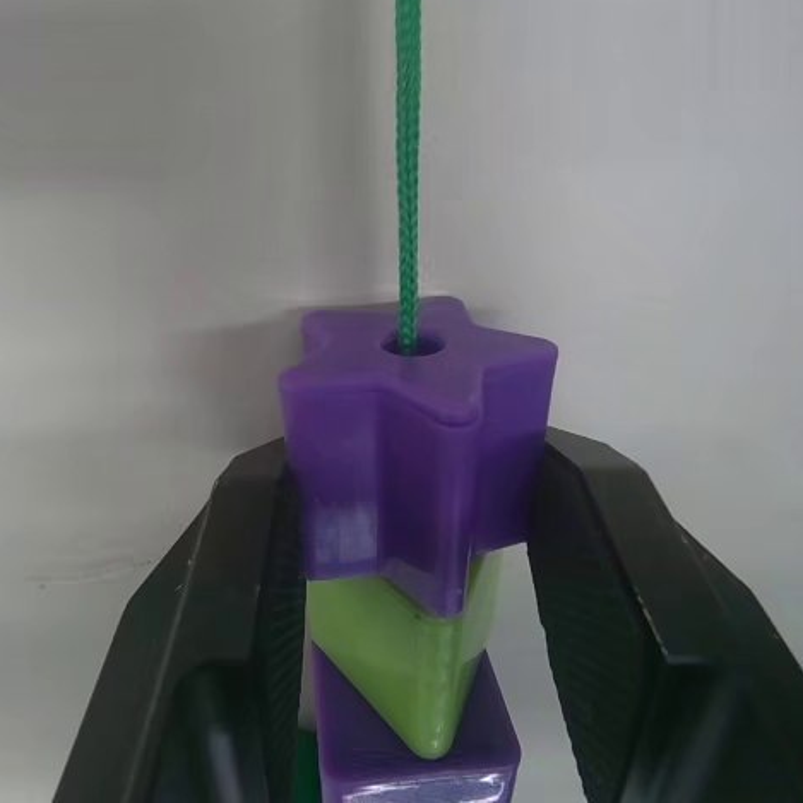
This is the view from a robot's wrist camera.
- Give me the range from the camera to the light green block at <411, 661>.
- 9.8 centimeters
- How wide should I open the fingers to get around the purple star-shaped block at <415, 451>?
- 3.2 centimeters
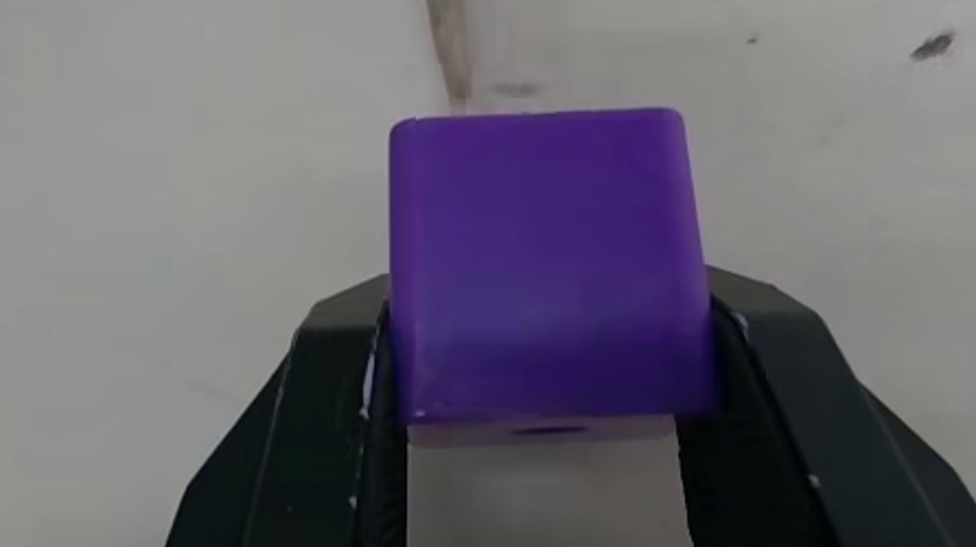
- Give me the range from the camera to the purple block at <550, 283>.
- 7.6 centimeters
- How wide should I open the fingers to get around the purple block at <550, 283>?
- 2.8 centimeters
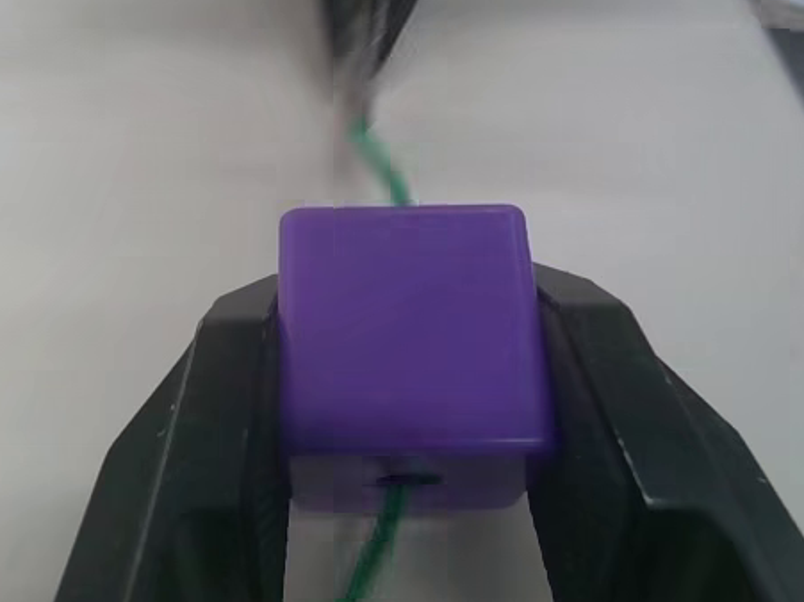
- Give me the range from the camera to the purple block at <414, 369>.
- 7.2 centimeters
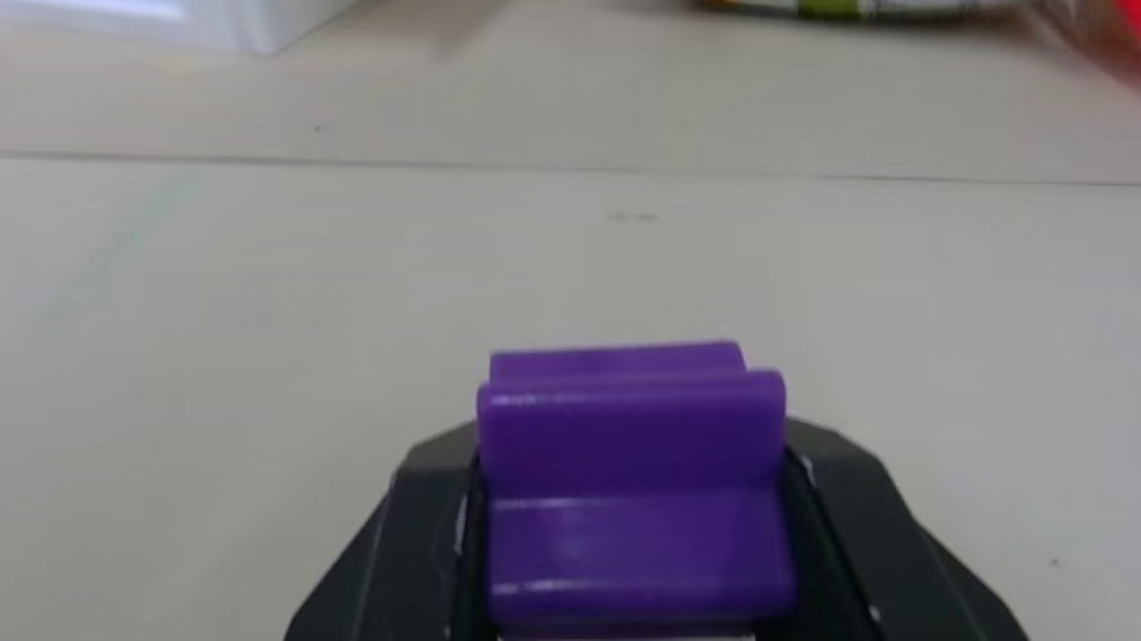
- Give me the range from the camera to the purple block at <629, 458>.
- 7.7 centimeters
